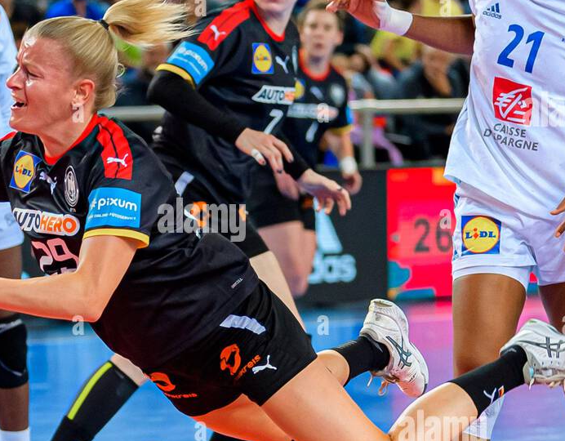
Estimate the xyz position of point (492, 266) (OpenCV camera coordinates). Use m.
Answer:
(0.66, 0.15, 5.06)

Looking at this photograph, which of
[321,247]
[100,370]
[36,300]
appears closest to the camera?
[36,300]

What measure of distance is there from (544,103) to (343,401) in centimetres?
116

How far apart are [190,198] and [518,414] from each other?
3.08 m

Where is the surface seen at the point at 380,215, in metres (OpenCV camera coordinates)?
(0.80, -0.04, 13.16)

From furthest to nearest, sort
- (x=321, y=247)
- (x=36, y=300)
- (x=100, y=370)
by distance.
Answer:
1. (x=321, y=247)
2. (x=100, y=370)
3. (x=36, y=300)

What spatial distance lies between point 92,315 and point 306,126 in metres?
4.26

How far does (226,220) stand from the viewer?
6.53 meters

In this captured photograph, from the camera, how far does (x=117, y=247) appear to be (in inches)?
174

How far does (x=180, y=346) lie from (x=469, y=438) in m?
0.98

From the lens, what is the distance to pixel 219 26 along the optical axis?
6.54 metres

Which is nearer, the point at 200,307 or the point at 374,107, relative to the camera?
the point at 200,307

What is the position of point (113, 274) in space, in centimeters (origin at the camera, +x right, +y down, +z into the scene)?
(-47, 15, 439)

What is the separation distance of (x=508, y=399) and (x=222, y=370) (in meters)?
4.76

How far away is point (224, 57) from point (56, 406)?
324 centimetres

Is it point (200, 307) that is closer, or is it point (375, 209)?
point (200, 307)

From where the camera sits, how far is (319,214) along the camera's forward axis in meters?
12.8

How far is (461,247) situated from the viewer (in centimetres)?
516

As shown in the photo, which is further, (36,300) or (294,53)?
(294,53)

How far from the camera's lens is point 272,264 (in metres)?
6.52

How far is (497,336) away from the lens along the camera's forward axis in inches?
199

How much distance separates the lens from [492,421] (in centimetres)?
510

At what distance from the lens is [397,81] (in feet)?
47.6
